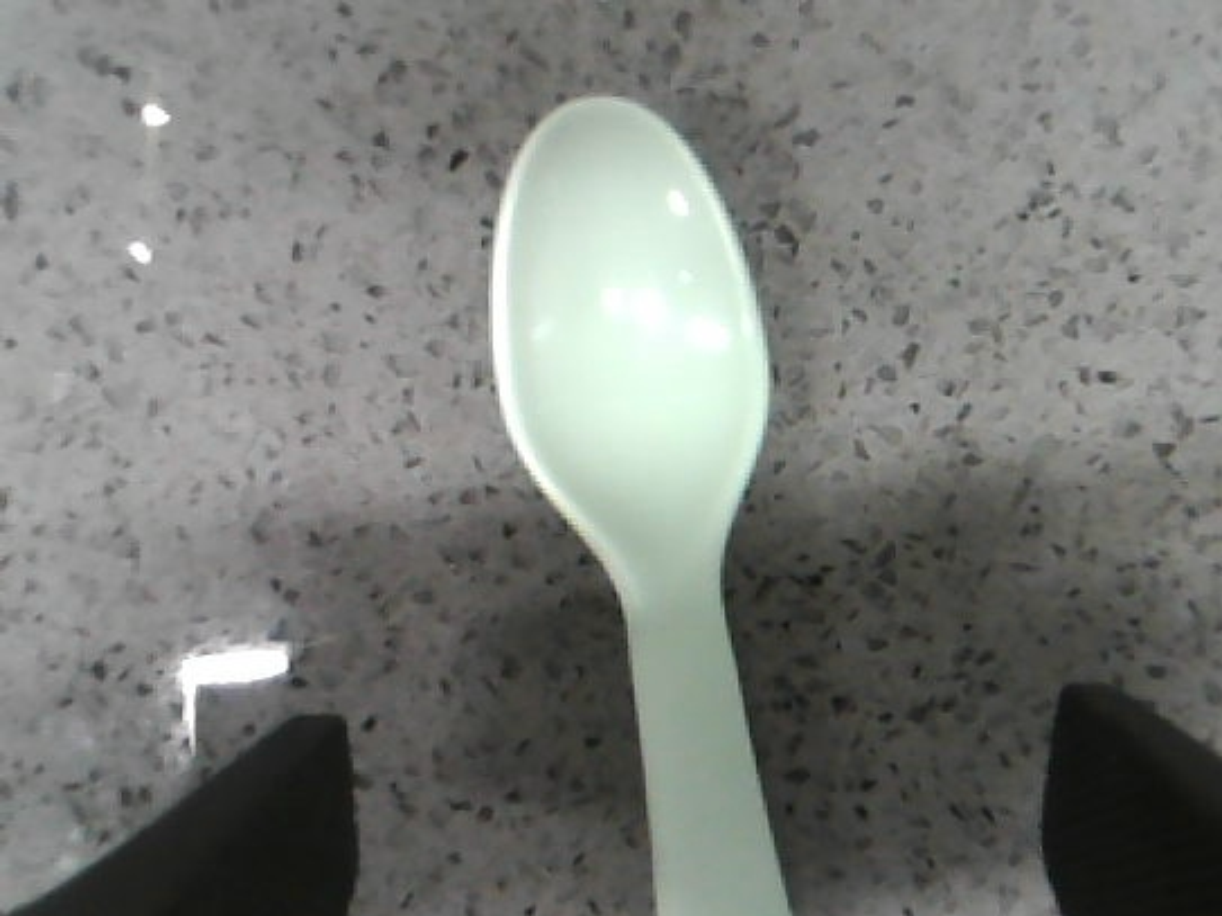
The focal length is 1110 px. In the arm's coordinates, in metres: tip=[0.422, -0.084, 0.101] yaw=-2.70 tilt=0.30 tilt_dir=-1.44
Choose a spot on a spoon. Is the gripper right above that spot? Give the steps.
Spoon: pixel (633, 370)
Spot straight below the gripper: (681, 723)
Gap right in the image ≈ -0.006 m
Gap up in the image ≈ 0.043 m
Image right, in the arm's axes = (cos(yaw), sin(yaw)) = (cos(-2.70), sin(-2.70)) = (-0.904, -0.427)
Image up, in the arm's axes = (-sin(yaw), cos(yaw)) = (0.427, -0.904)
Move = gap right × image right + gap up × image up = -0.006 × (-0.904, -0.427) + 0.043 × (0.427, -0.904) = (0.024, -0.036) m
Goal = tip + move = (0.422, -0.084) + (0.024, -0.036) = (0.446, -0.120) m
Length of the move = √(0.024² + (-0.036)²) = 0.043 m
Lined up (within 0.02 m)? 0.043 ≥ 0.02, so no
